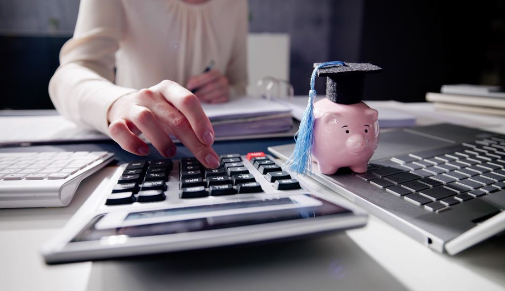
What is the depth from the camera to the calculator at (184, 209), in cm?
22.6
